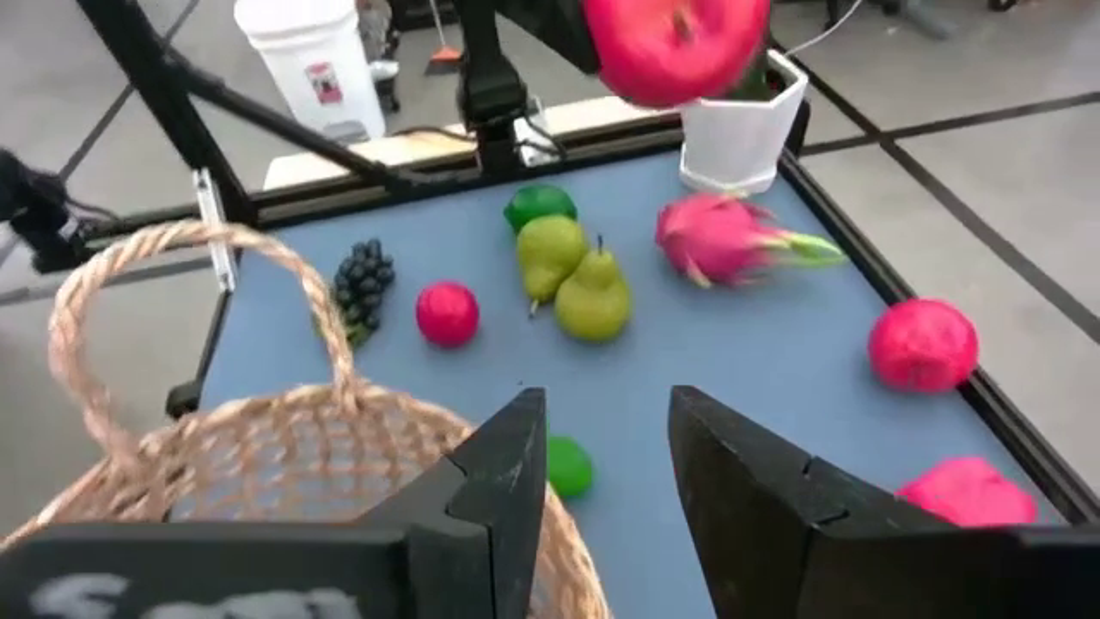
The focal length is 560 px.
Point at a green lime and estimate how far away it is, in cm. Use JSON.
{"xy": [568, 456], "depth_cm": 45.2}
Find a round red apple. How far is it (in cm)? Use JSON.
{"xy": [449, 312], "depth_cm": 56.1}
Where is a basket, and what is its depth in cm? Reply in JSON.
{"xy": [346, 430], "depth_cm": 36.2}
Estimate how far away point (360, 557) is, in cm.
3.4
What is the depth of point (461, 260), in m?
0.681
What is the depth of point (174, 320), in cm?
184.1
